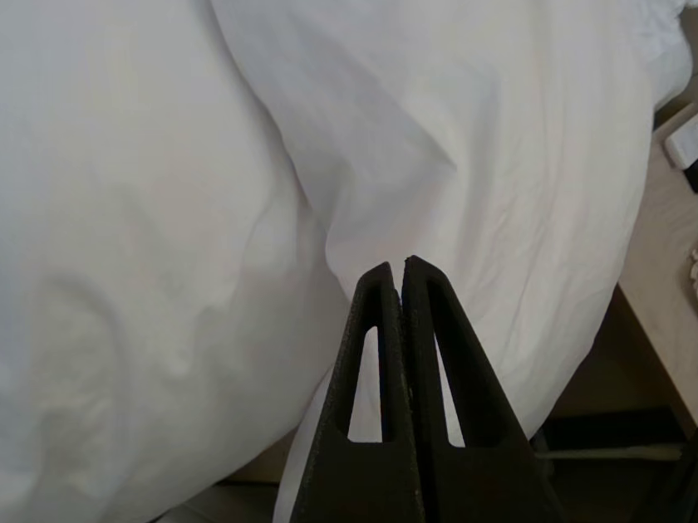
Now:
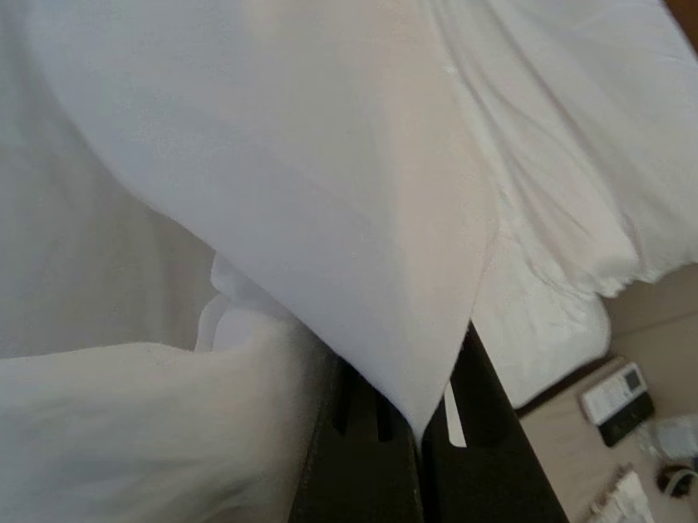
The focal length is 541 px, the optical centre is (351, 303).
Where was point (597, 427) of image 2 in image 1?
[683, 172]
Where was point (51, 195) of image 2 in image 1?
out of view
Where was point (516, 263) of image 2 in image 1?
out of view
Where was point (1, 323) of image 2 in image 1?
out of view
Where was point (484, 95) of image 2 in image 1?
out of view
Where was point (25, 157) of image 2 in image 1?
out of view
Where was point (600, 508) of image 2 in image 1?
out of view
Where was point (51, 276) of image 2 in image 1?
out of view
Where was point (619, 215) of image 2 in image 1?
out of view
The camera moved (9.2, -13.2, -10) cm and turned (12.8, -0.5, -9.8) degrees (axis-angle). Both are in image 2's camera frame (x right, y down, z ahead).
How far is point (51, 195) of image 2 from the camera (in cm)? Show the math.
Match in image 1: out of view, so can't triangulate
Depth ≈ 36.7 cm
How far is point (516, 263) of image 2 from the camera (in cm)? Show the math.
Match in image 1: out of view, so can't triangulate
Depth ≈ 78.8 cm
